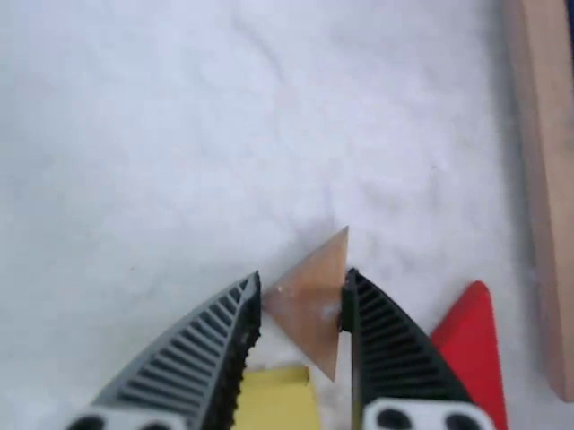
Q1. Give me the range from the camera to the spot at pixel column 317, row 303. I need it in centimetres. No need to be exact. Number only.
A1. 12

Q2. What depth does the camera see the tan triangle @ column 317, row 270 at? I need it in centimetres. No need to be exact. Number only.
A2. 12

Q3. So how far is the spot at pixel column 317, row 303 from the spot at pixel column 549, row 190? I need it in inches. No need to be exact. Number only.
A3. 3

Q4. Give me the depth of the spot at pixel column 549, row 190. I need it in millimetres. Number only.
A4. 106

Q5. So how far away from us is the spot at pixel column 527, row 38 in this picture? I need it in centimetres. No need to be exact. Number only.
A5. 10

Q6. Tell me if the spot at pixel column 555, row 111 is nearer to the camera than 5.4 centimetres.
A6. Nope

